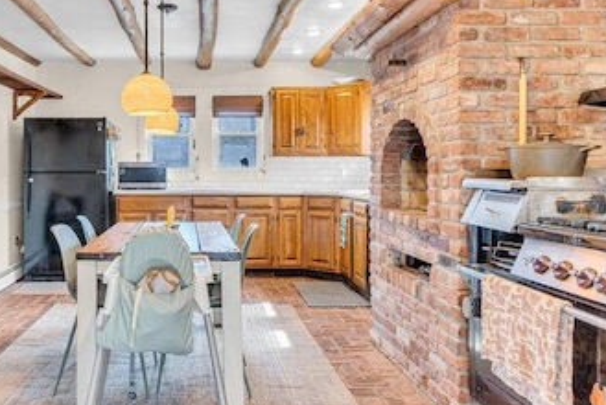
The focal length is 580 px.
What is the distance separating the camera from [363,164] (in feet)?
23.2

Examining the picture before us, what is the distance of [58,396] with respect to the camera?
289 cm

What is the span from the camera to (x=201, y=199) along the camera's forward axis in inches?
246

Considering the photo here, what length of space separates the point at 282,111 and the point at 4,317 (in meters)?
3.68

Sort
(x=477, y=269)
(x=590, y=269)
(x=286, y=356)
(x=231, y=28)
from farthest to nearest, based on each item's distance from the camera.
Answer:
1. (x=231, y=28)
2. (x=286, y=356)
3. (x=477, y=269)
4. (x=590, y=269)

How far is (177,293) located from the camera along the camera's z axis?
2.09 metres

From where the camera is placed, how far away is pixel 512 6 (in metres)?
2.80

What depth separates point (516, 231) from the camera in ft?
7.80

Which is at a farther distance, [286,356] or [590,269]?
[286,356]

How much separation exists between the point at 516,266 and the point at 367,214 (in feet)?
9.58

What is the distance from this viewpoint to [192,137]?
687 cm

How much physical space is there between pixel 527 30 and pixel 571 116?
1.45ft

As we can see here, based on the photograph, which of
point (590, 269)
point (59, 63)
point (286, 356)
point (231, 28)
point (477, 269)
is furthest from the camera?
point (59, 63)

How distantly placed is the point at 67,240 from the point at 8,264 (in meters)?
3.07

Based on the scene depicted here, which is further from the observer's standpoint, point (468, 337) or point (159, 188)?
point (159, 188)

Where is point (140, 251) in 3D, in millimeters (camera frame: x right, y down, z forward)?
(-589, 177, 2046)

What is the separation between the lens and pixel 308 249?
20.8 ft

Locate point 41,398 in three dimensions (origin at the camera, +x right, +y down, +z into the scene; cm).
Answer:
(-134, 101, 286)

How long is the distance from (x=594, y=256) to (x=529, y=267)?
1.01 ft

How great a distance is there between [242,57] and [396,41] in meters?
3.47

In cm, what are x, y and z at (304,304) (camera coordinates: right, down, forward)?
(-2, 87, 514)

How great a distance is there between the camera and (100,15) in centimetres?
457

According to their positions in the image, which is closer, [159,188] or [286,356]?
[286,356]
